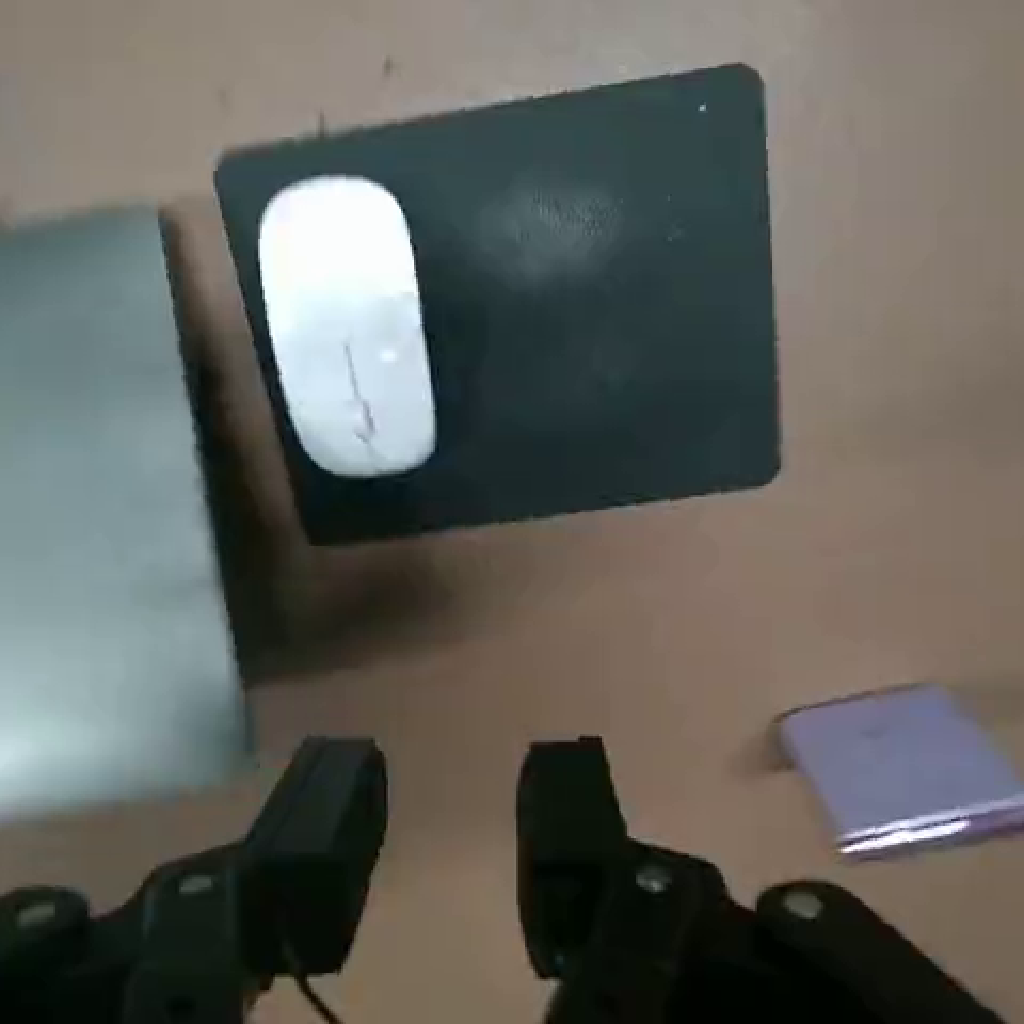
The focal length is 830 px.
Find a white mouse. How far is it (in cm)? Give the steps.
Pixel: (350, 350)
Opposite edges: (324, 178), (366, 476)
Size in pixels = sqrt((366 - 324)**2 + (476 - 178)**2) = 301 px
Physical size ~ 11.2 cm
Distance from the camera = focal length * physical size / size in pixels = 830 * 11.2 / 301 = 30.9 cm
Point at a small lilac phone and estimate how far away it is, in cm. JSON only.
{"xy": [912, 771], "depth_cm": 32.5}
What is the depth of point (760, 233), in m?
0.320
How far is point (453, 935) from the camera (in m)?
0.443
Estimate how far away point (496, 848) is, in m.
0.423
